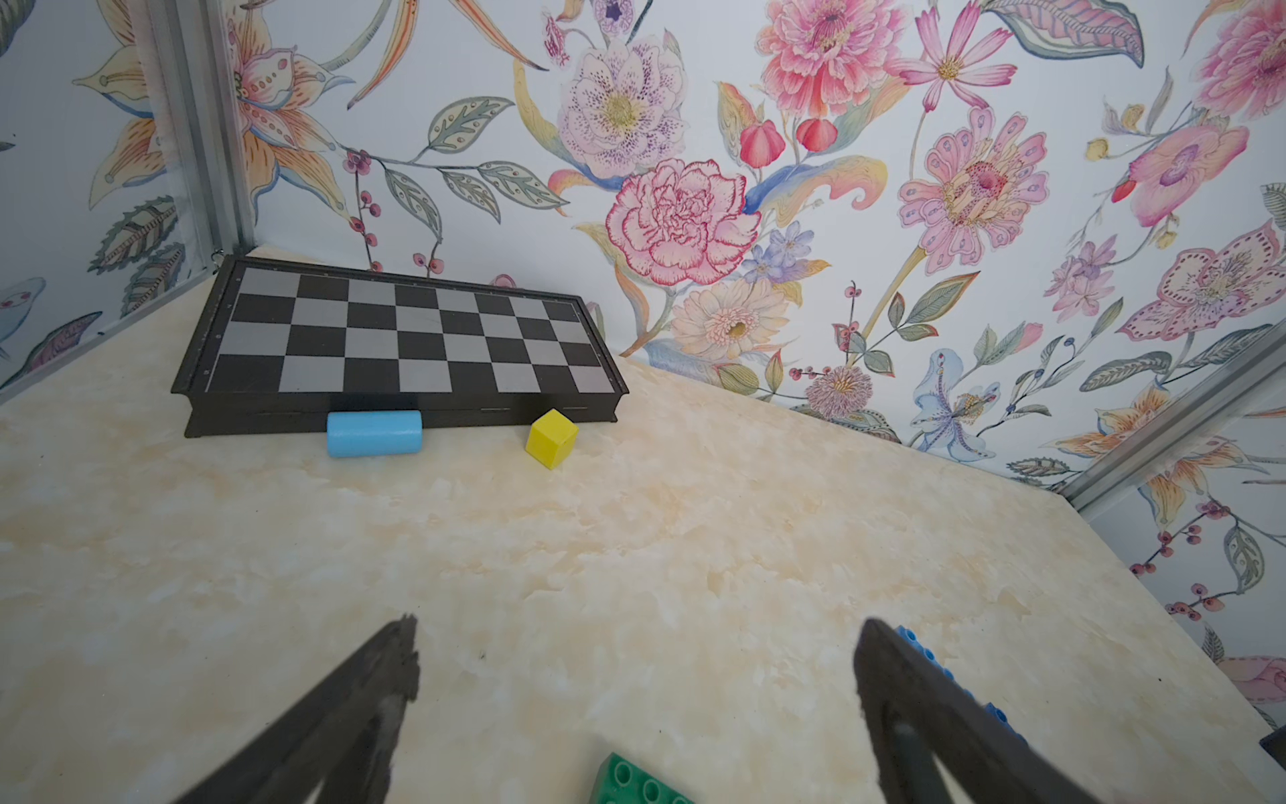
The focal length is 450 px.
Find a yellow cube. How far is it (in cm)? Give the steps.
Position in the image: (551, 438)
Endpoints: (535, 459), (567, 418)
Size in the image = sqrt((567 - 535)^2 + (459 - 418)^2) = 52 px
Physical size ≈ 4.0 cm
Depth = focal length * physical size / size in the image = 450 * 4.0 / 52 = 34.6 cm
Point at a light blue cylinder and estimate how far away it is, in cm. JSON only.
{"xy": [373, 433], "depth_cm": 31.0}
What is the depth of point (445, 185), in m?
0.452
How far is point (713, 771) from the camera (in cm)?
25.5
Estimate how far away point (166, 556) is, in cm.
23.9
